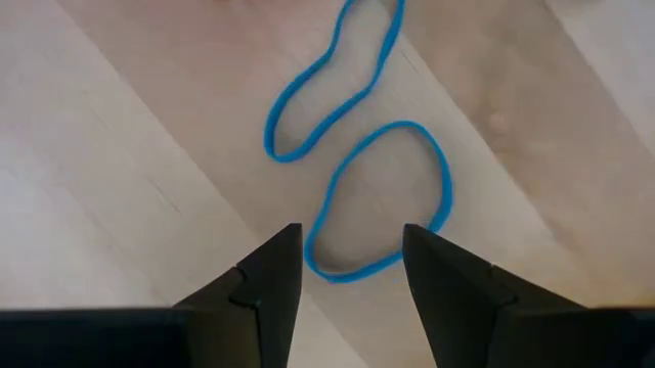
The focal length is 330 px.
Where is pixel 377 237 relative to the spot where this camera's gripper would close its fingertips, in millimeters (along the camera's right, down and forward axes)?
(10, 4, 25)

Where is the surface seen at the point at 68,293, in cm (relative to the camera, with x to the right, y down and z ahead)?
(-10.9, 4.7, 13.9)

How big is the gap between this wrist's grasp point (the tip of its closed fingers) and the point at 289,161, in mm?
42

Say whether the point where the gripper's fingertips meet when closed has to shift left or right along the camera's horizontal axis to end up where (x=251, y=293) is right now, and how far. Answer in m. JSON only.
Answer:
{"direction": "left", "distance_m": 0.025}

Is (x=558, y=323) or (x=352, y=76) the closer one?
(x=558, y=323)

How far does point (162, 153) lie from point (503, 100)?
13.5cm

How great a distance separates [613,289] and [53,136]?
0.24 m

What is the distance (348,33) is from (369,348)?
0.420 ft

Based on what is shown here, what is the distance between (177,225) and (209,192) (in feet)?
0.06

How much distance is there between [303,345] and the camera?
0.14m

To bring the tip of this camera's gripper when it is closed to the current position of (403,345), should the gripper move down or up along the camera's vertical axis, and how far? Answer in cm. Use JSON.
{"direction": "down", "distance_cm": 5.0}

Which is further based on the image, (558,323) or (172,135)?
(172,135)

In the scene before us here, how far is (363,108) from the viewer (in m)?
0.13

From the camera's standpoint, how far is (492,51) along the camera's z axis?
126 millimetres

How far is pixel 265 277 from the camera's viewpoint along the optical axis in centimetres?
6.9

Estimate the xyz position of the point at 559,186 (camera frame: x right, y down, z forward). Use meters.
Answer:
(0.093, 0.002, 0.131)

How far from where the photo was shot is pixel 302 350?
0.461 ft

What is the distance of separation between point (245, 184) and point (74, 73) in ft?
0.26

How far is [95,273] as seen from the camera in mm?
137

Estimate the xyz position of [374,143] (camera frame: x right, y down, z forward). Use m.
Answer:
(0.019, -0.015, 0.130)

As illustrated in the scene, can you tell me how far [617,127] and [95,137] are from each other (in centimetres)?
20.6

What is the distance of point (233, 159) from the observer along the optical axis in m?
0.13

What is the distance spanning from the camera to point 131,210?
134 mm

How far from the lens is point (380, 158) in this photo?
131 millimetres

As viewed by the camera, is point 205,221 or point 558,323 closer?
point 558,323
